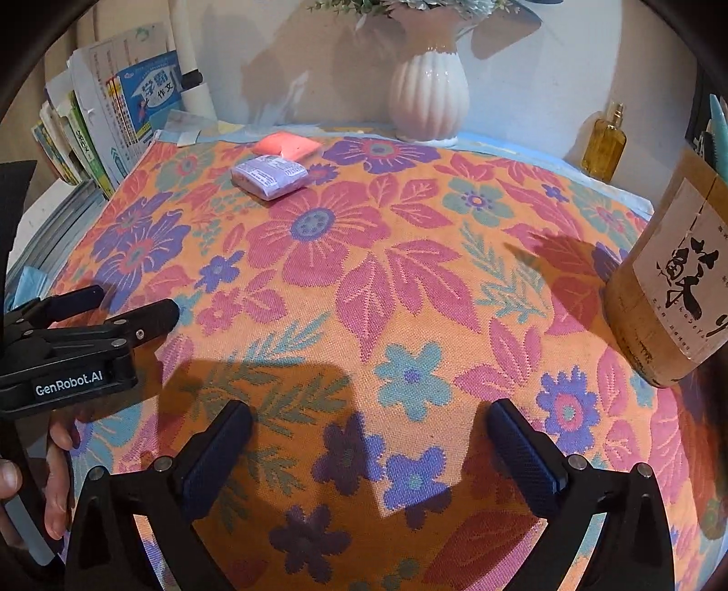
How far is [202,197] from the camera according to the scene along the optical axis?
0.214 metres

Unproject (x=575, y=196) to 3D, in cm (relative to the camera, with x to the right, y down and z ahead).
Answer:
(21.4, -13.0, 20.8)

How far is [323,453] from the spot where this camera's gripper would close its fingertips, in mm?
37

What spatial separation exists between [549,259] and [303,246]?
0.162 meters

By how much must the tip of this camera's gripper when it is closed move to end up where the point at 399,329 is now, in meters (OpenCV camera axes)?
(0.014, -0.033, 0.001)

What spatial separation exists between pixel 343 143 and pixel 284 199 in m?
0.116

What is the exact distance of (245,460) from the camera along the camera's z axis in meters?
0.097

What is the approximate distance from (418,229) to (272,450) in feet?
0.490

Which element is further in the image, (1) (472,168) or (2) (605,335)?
(1) (472,168)

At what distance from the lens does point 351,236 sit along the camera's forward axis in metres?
0.168

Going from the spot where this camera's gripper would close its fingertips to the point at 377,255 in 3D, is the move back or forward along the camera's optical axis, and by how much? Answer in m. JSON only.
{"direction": "forward", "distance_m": 0.029}

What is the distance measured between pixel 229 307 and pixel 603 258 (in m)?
0.267

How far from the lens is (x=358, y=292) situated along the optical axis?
0.143 metres

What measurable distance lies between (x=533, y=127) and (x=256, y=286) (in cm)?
41.7

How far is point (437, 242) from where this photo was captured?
0.164 metres

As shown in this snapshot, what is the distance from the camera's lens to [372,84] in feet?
0.951

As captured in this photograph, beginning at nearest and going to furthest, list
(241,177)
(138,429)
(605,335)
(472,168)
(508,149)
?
(138,429) → (605,335) → (241,177) → (472,168) → (508,149)

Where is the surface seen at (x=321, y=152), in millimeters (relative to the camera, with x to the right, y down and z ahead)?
(-47, -173, 246)

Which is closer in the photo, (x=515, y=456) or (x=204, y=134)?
(x=515, y=456)

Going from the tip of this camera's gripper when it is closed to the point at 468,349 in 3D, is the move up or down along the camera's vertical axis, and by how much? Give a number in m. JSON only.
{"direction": "up", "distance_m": 0.024}

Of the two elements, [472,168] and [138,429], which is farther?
[472,168]

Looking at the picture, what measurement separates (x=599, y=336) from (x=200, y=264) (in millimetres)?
255

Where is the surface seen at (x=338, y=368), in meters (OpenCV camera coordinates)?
(-0.013, 0.020, 0.120)

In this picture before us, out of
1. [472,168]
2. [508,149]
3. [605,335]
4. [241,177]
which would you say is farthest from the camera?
[508,149]

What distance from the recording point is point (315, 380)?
0.117 meters

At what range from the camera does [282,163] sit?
196mm

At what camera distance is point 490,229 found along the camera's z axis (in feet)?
0.567
